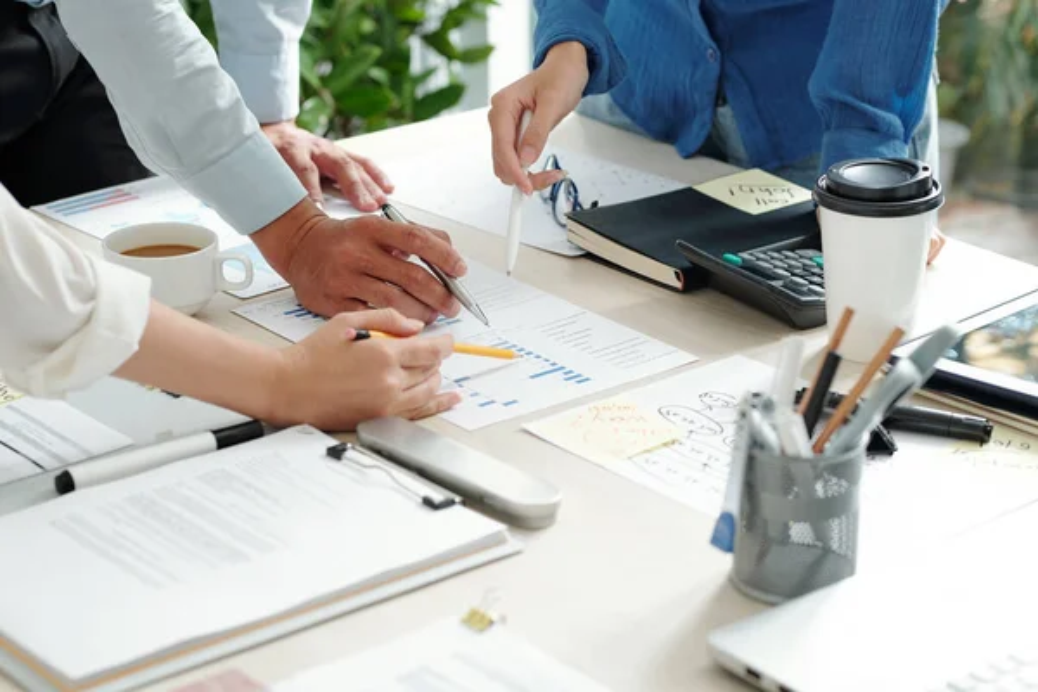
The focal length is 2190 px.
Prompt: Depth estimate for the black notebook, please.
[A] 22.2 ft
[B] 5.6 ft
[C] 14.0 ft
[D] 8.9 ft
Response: [B]

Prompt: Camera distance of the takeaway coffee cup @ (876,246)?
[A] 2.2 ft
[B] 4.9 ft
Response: [B]

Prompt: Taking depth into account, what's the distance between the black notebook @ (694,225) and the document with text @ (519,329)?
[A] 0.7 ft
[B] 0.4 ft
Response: [A]

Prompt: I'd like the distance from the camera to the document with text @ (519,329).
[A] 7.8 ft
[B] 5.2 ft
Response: [B]

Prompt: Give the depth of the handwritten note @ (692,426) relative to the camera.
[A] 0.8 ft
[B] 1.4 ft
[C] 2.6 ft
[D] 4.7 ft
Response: [D]

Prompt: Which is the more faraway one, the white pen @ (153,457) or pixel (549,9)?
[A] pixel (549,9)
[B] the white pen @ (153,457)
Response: [A]

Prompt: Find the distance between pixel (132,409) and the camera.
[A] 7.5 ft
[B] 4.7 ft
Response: [B]

